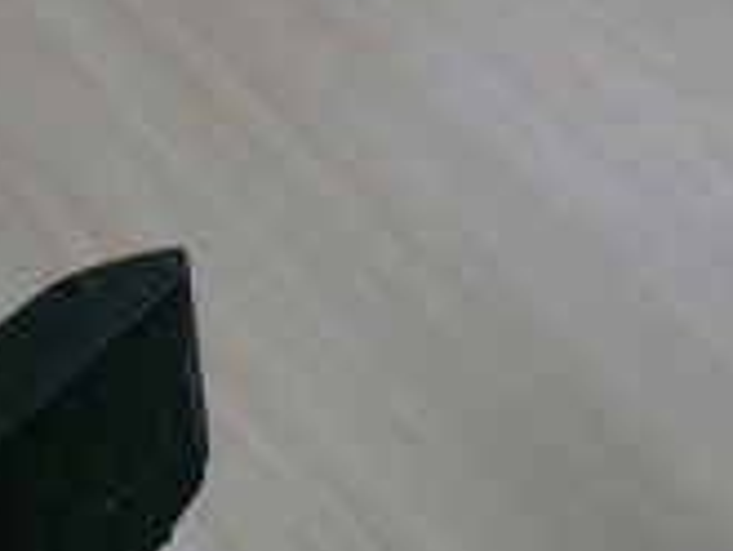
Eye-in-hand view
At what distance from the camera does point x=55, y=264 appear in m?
It's roughly 0.34 m from the lens.
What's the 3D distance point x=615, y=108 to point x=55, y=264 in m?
It comes to 0.19 m.
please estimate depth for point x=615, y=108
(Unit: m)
Approximately 0.32 m.
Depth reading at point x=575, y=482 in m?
The depth is 0.27 m.
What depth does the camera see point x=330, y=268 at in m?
0.32 m, roughly.
